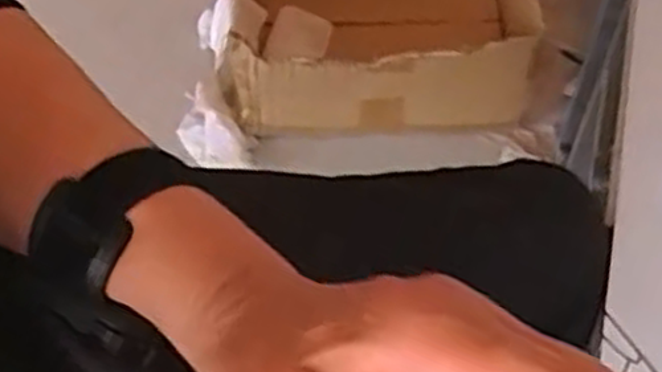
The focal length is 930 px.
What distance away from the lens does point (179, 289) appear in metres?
0.287

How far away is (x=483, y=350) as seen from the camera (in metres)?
0.222

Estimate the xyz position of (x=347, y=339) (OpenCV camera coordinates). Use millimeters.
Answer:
(4, 39, 235)

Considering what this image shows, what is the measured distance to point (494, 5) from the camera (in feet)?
3.949

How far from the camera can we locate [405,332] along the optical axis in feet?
0.755

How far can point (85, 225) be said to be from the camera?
318 mm

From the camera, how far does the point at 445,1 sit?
1228 millimetres

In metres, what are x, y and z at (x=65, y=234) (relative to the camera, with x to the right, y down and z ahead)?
(-0.091, 0.017, 0.322)

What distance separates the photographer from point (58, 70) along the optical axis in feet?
1.128

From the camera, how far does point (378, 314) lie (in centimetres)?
23.6

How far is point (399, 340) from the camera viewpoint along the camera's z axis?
0.230m
